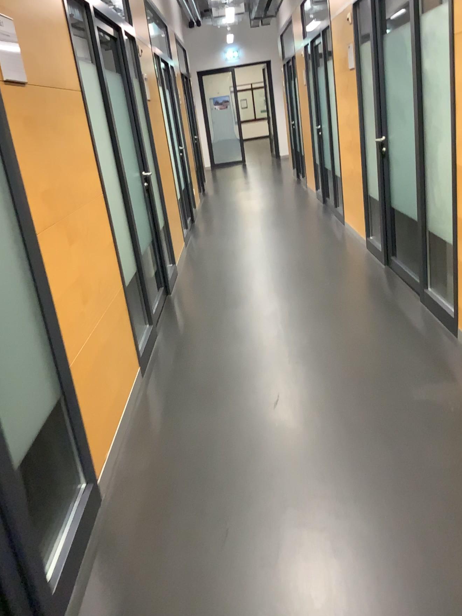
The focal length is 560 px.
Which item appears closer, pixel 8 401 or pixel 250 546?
pixel 8 401

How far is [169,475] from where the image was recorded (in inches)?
92.2

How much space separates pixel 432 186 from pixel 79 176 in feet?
6.57

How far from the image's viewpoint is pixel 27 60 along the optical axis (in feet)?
6.47

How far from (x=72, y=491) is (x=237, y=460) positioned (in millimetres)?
680

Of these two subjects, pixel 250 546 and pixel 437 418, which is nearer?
pixel 250 546

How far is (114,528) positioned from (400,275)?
120 inches

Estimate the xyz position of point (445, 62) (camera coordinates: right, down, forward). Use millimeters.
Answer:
(1064, -1217, 2748)

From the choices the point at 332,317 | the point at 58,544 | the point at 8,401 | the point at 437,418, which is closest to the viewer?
the point at 8,401

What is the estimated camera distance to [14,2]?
195 centimetres

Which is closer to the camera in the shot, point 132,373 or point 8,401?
point 8,401

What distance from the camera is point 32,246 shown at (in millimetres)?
1817

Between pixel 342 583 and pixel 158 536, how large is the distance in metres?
0.67

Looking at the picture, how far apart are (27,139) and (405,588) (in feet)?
6.13

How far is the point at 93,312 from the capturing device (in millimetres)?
2427

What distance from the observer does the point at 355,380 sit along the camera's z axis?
114 inches

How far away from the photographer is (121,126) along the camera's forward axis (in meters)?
3.41

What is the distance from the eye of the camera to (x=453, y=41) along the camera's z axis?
8.36 ft

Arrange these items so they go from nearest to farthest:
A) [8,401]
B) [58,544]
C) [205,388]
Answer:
[8,401]
[58,544]
[205,388]

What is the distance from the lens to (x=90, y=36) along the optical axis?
2.94 m

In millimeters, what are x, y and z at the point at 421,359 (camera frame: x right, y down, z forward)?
(1029, 280, 3032)

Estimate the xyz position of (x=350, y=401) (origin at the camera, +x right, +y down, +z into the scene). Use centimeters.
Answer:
(57, 45, 270)

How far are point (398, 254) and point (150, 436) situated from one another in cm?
279
